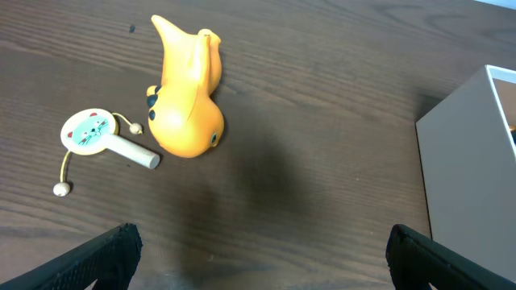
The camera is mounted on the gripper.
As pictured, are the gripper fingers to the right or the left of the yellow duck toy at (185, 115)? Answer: right
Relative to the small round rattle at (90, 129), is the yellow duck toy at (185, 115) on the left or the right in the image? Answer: right
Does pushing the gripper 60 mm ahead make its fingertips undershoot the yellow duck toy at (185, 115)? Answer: Yes
